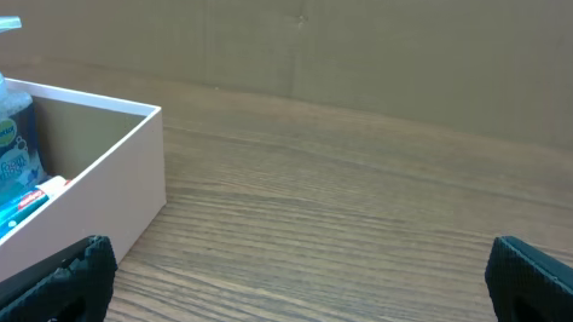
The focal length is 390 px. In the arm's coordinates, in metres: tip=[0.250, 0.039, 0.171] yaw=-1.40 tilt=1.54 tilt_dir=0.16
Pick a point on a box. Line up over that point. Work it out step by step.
Box: pixel (93, 201)
Spot straight below the gripper: below the picture
Error right in the picture ≈ -0.123 m
Error up in the picture ≈ 0.137 m
Picture right, in the arm's axes = (cos(yaw), sin(yaw)) = (cos(-1.40), sin(-1.40)) = (0.170, -0.985)
Picture up, in the arm's axes = (-sin(yaw), cos(yaw)) = (0.985, 0.170)
Move = error right × picture right + error up × picture up = -0.123 × (0.170, -0.985) + 0.137 × (0.985, 0.170) = (0.114, 0.144) m
Target = tip + move = (0.250, 0.039) + (0.114, 0.144) = (0.364, 0.183) m
Distance to move = √(0.114² + 0.144²) = 0.184 m
Lined up already (within 0.02 m)? 0.184 ≥ 0.02, so no
